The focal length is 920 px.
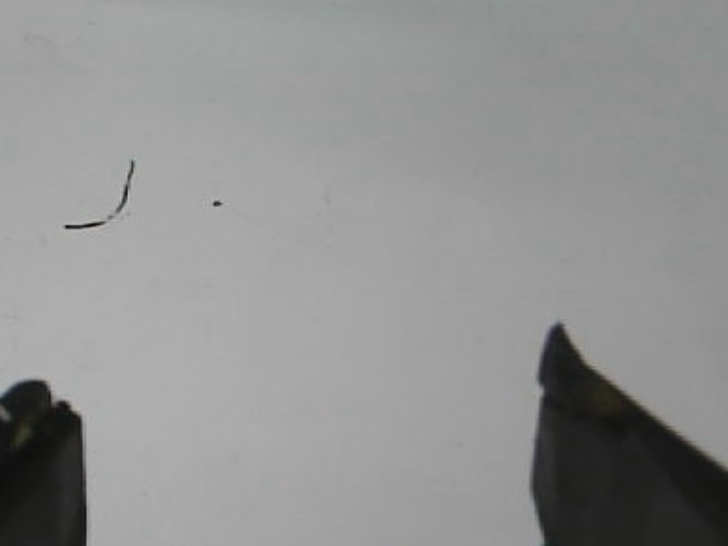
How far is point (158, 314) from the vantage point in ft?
1.07

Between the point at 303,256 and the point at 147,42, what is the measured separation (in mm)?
112

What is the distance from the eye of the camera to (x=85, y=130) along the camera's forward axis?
1.140 ft

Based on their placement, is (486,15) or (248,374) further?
(486,15)

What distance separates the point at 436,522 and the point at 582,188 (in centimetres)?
13.9

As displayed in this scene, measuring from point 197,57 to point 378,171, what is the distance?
0.09m

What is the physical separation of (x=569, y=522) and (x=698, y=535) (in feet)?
0.10

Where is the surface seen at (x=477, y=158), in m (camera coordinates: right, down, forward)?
(0.044, -0.045, 0.364)

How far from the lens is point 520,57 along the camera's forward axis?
0.39 metres

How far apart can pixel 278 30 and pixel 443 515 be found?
0.20 metres

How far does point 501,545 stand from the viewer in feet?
1.02

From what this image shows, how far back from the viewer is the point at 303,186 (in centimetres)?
35.0

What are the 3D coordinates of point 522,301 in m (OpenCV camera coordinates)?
(0.057, 0.010, 0.344)

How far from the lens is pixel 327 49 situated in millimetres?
375

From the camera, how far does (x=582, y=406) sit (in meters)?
0.10

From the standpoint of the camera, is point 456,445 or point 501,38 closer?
point 456,445

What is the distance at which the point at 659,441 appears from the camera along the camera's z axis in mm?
96

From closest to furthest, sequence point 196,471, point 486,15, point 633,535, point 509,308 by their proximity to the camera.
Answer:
point 633,535 → point 196,471 → point 509,308 → point 486,15

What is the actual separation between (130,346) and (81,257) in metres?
0.04

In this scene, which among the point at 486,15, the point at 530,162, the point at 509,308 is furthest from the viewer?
the point at 486,15

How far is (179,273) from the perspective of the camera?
332mm

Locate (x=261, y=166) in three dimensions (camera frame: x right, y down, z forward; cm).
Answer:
(-3.9, -4.1, 35.1)

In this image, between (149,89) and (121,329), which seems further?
(149,89)
